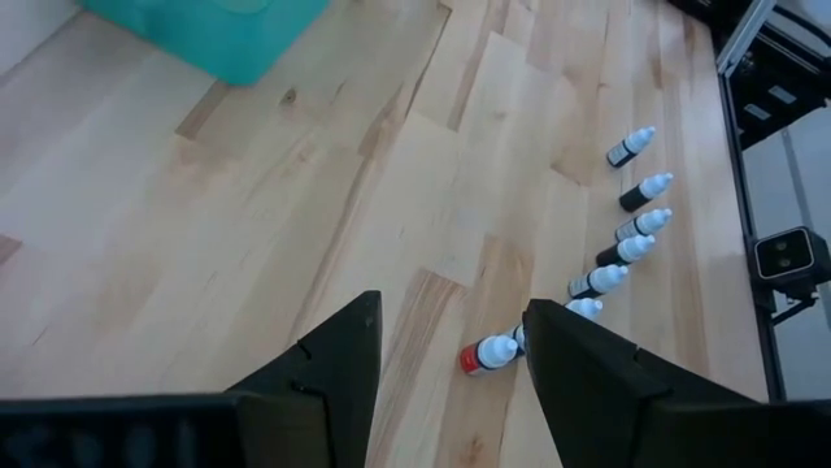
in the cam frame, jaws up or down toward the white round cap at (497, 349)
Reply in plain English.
Needs to go down.
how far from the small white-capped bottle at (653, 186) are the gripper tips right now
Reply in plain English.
About 32 cm.
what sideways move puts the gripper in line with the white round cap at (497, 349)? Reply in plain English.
Looks like 3 cm to the right.
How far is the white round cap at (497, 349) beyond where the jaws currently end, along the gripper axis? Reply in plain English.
It's 10 cm.
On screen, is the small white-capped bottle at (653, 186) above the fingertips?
Yes.
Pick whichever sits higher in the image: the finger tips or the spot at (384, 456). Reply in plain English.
The finger tips are higher in the image.
